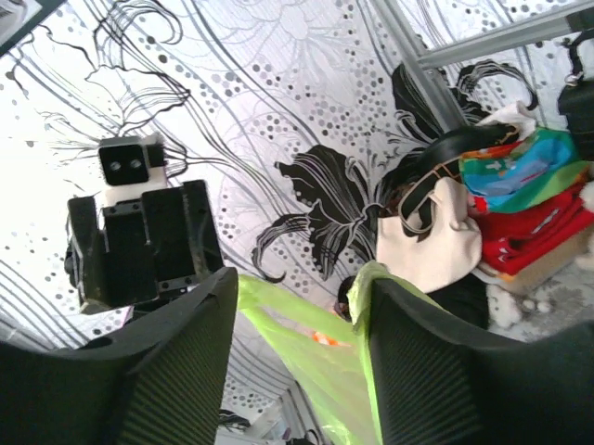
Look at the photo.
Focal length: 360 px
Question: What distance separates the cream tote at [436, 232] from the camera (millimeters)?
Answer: 765 mm

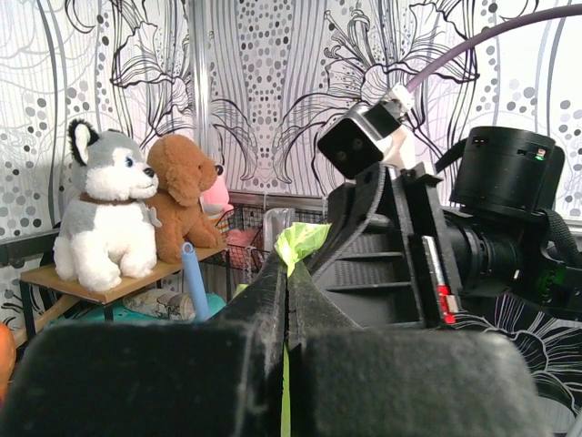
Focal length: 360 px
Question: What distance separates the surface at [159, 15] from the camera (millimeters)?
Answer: 790 mm

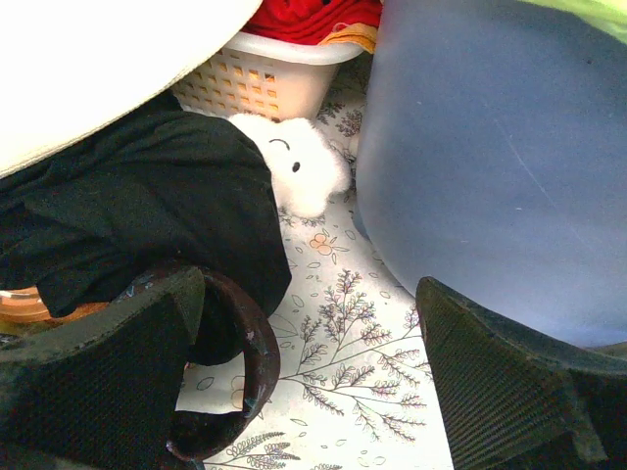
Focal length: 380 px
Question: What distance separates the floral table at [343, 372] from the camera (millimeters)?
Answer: 235 mm

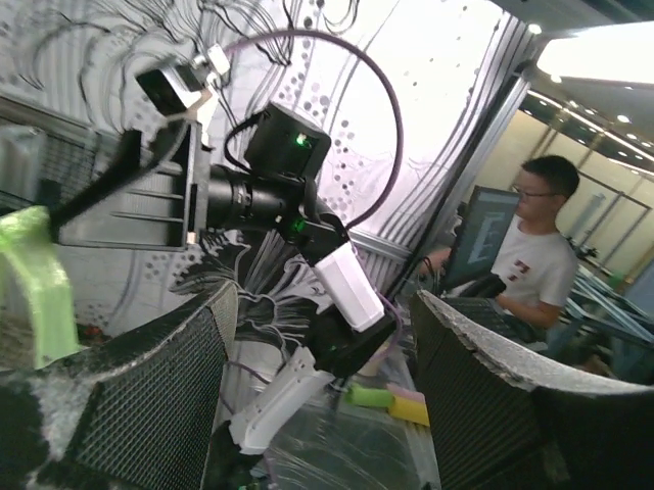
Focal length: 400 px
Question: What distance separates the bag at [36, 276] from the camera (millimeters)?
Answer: 224 mm

